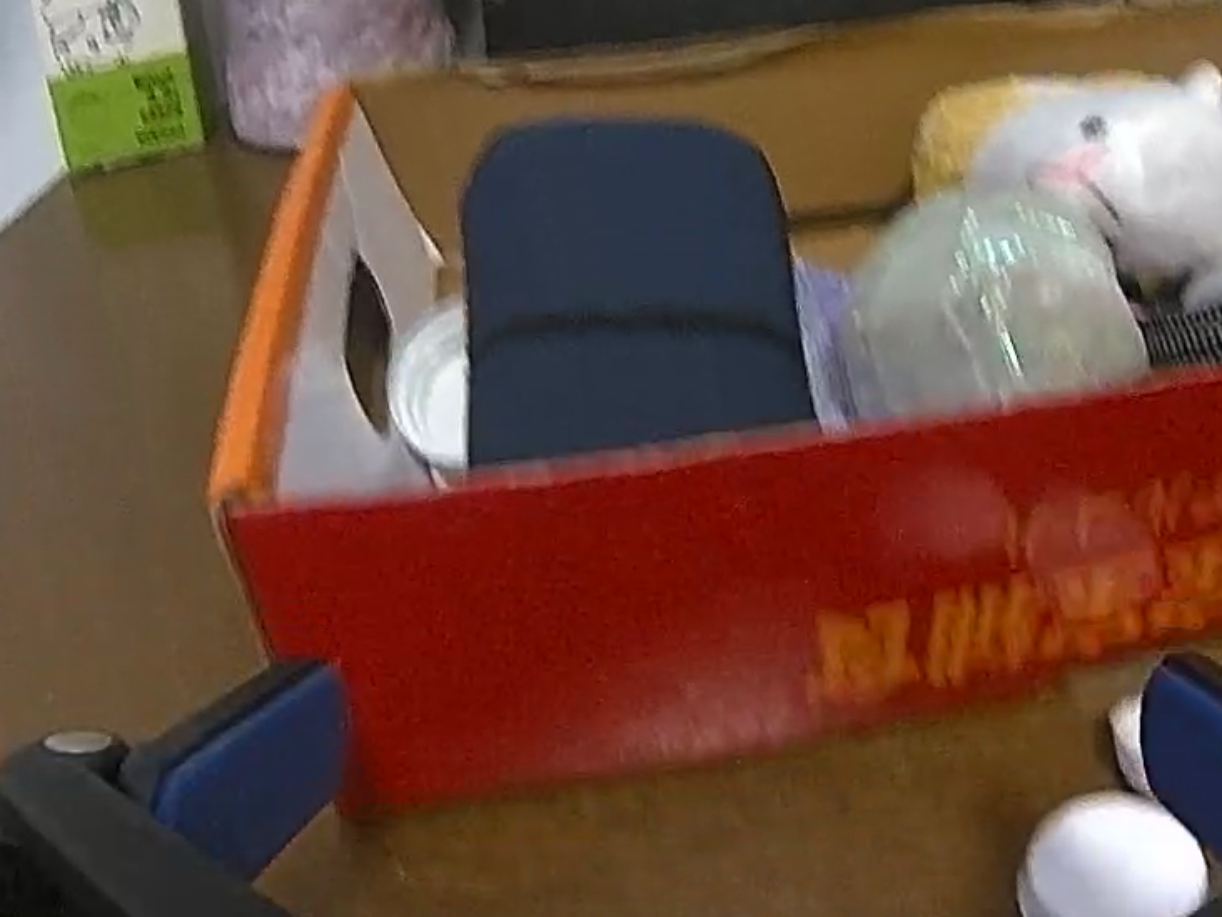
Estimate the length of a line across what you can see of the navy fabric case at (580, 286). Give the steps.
Actual span ≈ 6.9 cm
Edge pixels: (467, 302), (788, 257)
Span in pixels = √((788 - 467)² + (302 - 257)²) = 324 px
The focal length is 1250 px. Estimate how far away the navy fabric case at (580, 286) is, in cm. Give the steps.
Depth = focal length × actual span / span in pixels = 1250 × 6.9 / 324 = 26.6 cm
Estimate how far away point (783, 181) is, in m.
0.403
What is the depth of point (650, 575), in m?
0.185
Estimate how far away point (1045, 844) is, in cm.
18.2
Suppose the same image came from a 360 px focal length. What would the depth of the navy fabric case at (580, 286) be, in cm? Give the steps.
Depth = focal length × actual span / span in pixels = 360 × 6.9 / 324 = 7.7 cm
